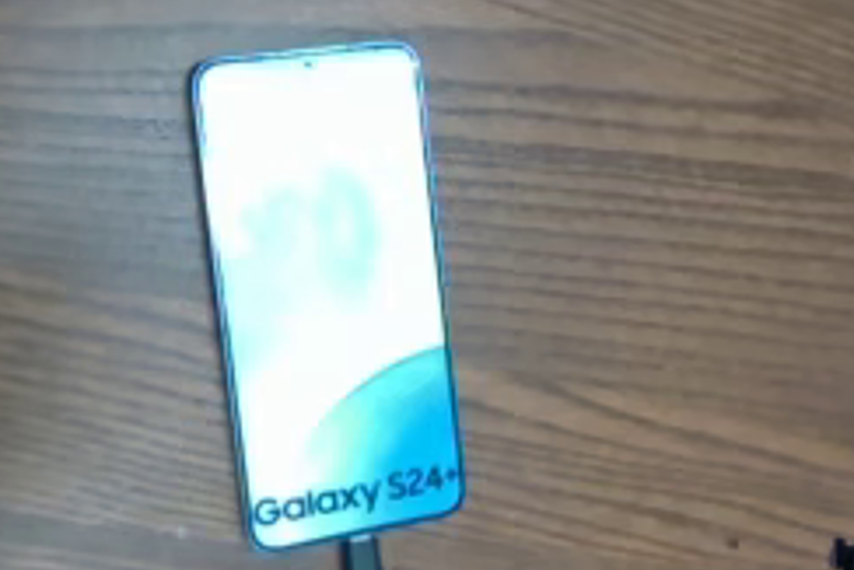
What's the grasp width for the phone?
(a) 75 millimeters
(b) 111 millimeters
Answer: (a) 75 millimeters
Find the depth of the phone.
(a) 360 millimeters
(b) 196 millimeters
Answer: (a) 360 millimeters
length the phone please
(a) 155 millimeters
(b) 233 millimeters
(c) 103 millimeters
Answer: (a) 155 millimeters
